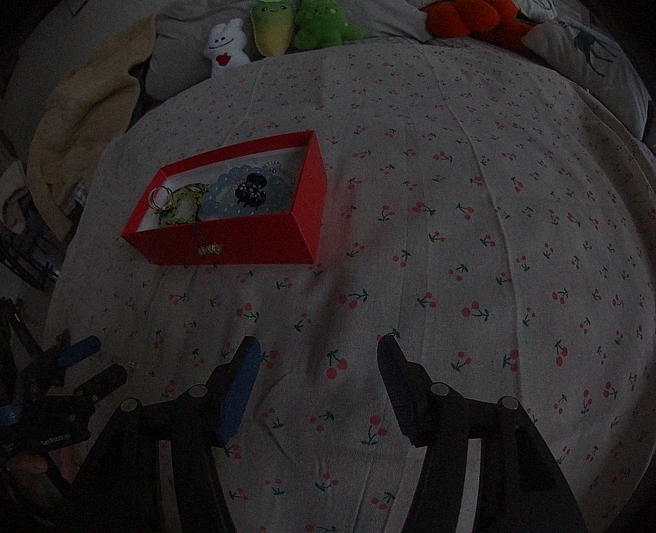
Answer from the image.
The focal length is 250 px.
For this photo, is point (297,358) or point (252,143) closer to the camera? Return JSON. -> {"estimate": "point (297,358)"}
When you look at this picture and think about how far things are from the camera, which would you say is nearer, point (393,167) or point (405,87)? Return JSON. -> {"estimate": "point (393,167)"}
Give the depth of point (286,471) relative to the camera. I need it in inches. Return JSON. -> {"estimate_in": 4.3}
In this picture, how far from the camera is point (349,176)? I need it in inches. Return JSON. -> {"estimate_in": 8.4}
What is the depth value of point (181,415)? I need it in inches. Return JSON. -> {"estimate_in": 2.4}
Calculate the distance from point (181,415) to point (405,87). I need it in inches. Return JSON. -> {"estimate_in": 16.3}
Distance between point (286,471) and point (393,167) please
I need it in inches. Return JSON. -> {"estimate_in": 9.7}
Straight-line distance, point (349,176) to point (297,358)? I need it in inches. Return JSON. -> {"estimate_in": 6.3}
